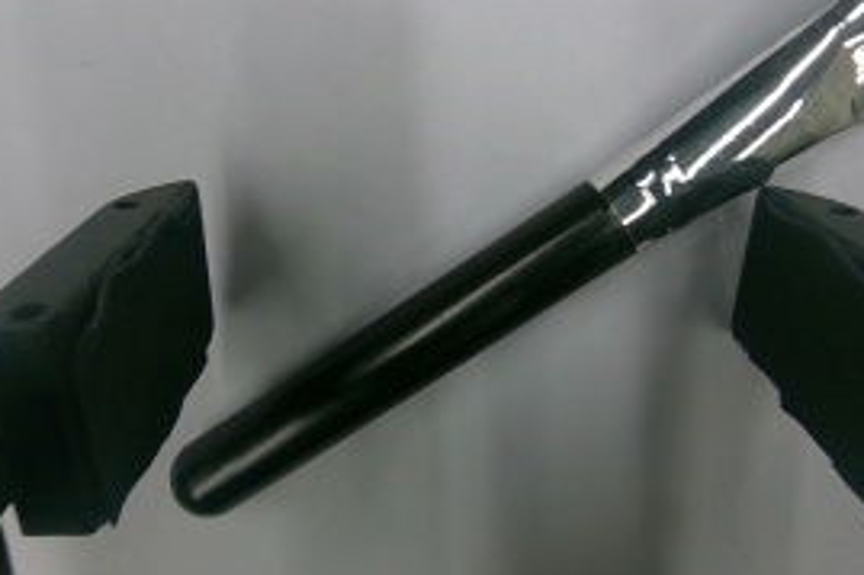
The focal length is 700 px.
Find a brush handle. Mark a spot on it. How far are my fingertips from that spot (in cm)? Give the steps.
Where the fingertips would meet: at (489, 263), depth ≈ 11.2 cm
Brush handle: at (570, 242), depth ≈ 9.3 cm
Forward = object depth − fingertip depth = 9.3 − 11.2 = -1.9 cm
Right of the fingertips ≈ 0.9 cm
Down from the fingertips ≈ -0.3 cm
Distance = √(forward² + right² + down²) = √((-1.9)² + 0.9² + (-0.3)²) = 2.1 cm
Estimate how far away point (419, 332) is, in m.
0.097
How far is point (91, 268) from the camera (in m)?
0.071
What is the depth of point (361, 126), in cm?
10.1
